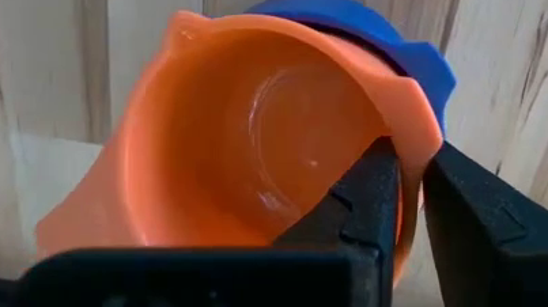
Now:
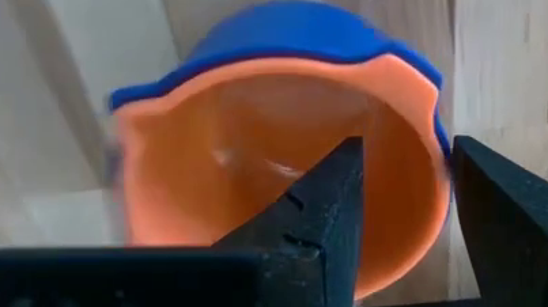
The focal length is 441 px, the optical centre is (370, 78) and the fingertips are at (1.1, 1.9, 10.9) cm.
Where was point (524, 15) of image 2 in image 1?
[495, 86]
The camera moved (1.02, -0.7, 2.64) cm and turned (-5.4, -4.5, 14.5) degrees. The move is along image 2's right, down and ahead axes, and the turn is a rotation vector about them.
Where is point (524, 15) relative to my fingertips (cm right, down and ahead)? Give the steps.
Match in image 1: (495, 86)
Lens distortion: small
Corrected for the turn = (495, 86) rotated by (5.4, 4.5, -14.5) degrees = (527, 7)
Parallax in y = 7 - 15 = -8 px, too small to triangulate
Estimated depth ≈ 15.3 cm
Right of the camera = (x - centre x) · depth / focal length = (524 - 370) · 15.3 / 441 = 5.3 cm
Down from the camera = (y - centre y) · depth / focal length = (15 - 78) · 15.3 / 441 = -2.2 cm
From the fingertips = (right, down, depth) - fingertips = (5.3, -2.2, 15.3) - (1.1, 1.9, 10.9) = (4.2, -4.1, 4.4) cm
Would the fingertips close on that exact spot? no
